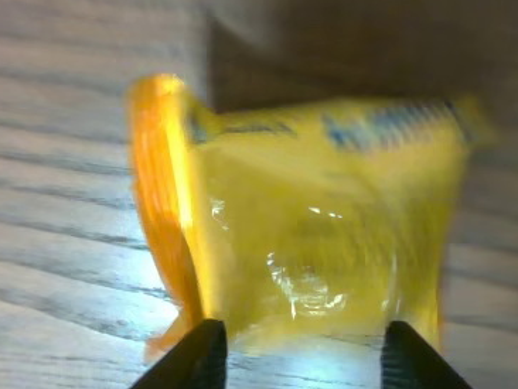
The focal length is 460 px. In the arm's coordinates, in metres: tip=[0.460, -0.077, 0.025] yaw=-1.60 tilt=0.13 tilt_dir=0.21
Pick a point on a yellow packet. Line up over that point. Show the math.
Yellow packet: pixel (295, 195)
Where the gripper would land: (299, 285)
Offset right in the picture ≈ -0.001 m
Offset up in the picture ≈ 0.023 m
Picture right, in the arm's axes = (cos(yaw), sin(yaw)) = (cos(-1.60), sin(-1.60)) = (-0.029, -1.000)
Picture up, in the arm's axes = (-sin(yaw), cos(yaw)) = (1.000, -0.029)
Move = offset right * picture right + offset up * picture up = -0.001 * (-0.029, -1.000) + 0.023 * (1.000, -0.029) = (0.023, 0.000) m
Goal = tip + move = (0.460, -0.077) + (0.023, 0.000) = (0.483, -0.077) m
Distance to move = sqrt(0.023^2 + 0.000^2) = 0.023 m
Lined up before the move (within 0.02 m)? 0.023 >= 0.02, so no
